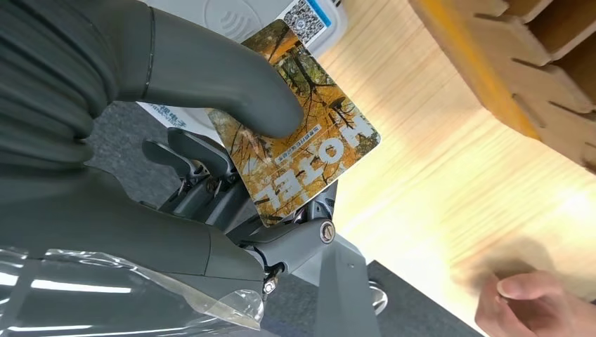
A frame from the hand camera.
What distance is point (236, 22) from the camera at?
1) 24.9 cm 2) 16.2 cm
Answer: 2) 16.2 cm
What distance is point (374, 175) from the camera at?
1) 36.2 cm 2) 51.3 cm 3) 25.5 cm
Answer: 3) 25.5 cm
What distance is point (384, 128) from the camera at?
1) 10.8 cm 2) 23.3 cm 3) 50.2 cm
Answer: 2) 23.3 cm
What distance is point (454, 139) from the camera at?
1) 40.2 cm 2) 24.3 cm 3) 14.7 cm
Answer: 2) 24.3 cm
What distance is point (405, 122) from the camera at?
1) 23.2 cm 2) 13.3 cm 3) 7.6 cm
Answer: 1) 23.2 cm
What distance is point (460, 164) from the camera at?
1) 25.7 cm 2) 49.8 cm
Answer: 1) 25.7 cm
